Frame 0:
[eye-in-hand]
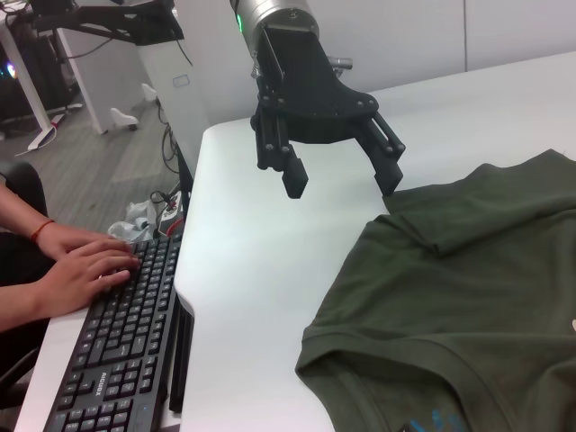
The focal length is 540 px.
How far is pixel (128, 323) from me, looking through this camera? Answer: I'd say 74.7 centimeters.
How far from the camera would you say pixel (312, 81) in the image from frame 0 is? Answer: 41.8 centimeters, roughly.
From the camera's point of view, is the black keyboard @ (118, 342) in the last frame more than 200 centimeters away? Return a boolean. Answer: false
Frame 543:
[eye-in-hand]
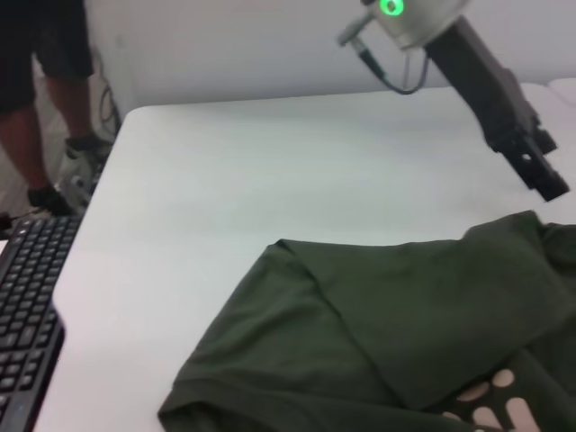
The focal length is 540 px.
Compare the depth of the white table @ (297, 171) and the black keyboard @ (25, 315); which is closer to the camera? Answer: That's the white table.
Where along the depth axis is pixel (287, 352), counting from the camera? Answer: Depth: 39.3 centimeters.
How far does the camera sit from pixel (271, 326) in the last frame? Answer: Roughly 41.1 centimeters from the viewpoint.
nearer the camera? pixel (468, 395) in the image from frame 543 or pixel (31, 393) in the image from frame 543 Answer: Looks like pixel (468, 395) in the image from frame 543.
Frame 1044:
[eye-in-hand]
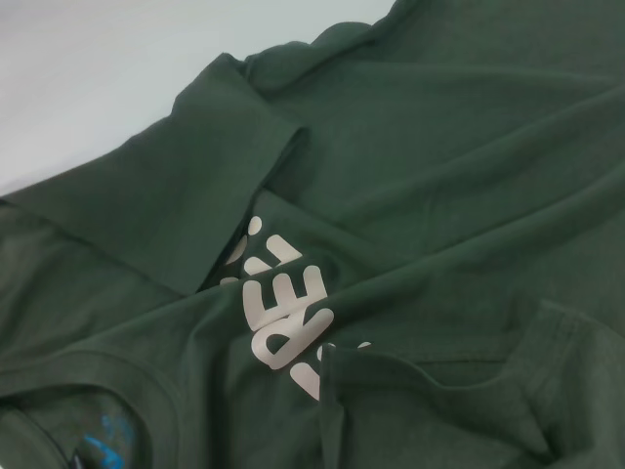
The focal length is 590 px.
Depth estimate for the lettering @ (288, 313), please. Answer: The depth is 37.0 centimeters.
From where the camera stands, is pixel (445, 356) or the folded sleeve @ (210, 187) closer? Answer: The nearer one is pixel (445, 356).
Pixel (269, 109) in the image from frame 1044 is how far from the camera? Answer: About 46.7 centimeters.
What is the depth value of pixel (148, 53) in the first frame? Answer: It's about 149.7 centimeters away.
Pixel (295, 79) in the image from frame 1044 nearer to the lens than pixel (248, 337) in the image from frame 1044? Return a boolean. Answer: false
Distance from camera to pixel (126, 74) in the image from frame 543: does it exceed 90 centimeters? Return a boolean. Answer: false
